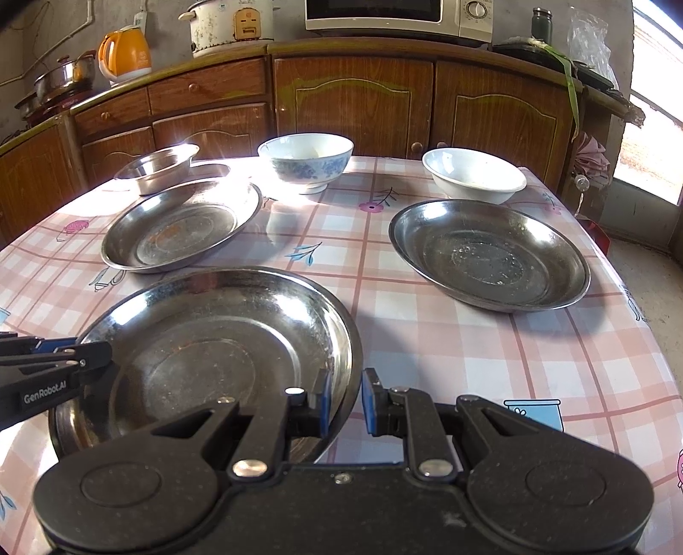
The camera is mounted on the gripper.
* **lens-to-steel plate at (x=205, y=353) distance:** 19.8 centimeters
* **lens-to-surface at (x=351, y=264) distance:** 30.4 centimeters
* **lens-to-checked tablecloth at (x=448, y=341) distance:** 22.9 centimeters
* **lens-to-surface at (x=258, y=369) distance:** 18.9 centimeters
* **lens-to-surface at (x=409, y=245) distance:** 31.1 centimeters
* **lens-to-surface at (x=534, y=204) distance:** 39.8 centimeters
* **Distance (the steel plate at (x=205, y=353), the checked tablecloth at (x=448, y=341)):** 17.4 centimeters
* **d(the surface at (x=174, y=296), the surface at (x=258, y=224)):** 17.2 centimeters
